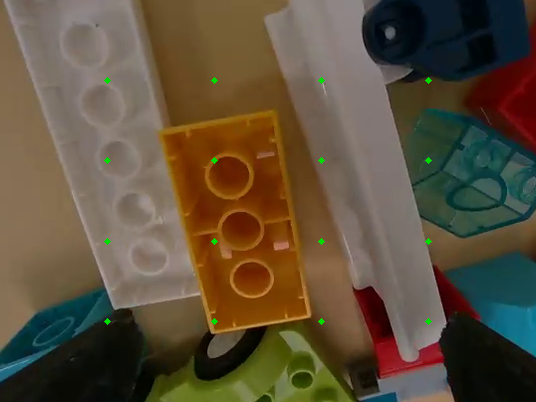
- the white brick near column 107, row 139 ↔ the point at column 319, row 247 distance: 7.8 cm
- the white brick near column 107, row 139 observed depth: 11.5 cm
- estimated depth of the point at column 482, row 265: 14.1 cm
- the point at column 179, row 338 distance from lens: 15.3 cm
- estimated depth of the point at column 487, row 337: 7.5 cm
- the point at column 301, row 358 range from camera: 13.0 cm
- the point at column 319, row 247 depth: 14.0 cm
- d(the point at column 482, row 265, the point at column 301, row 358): 7.5 cm
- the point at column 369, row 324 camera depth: 12.9 cm
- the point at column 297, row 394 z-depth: 13.1 cm
